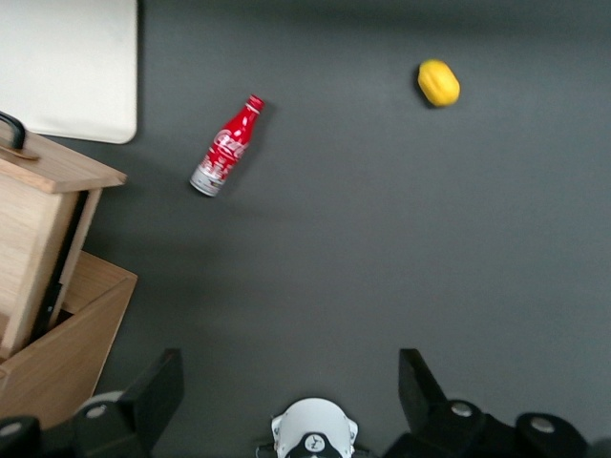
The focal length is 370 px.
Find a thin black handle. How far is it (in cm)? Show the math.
Pixel: (15, 124)
Edges: (8, 114), (22, 148)
Span in pixels = √((22 - 8)² + (148 - 114)²) = 37 px
Real span ≈ 3.9 cm
Depth = focal length · real span / span in pixels = 370 · 3.9 / 37 = 39.0 cm
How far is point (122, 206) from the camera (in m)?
0.70
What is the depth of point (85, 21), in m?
0.62
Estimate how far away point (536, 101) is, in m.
0.65
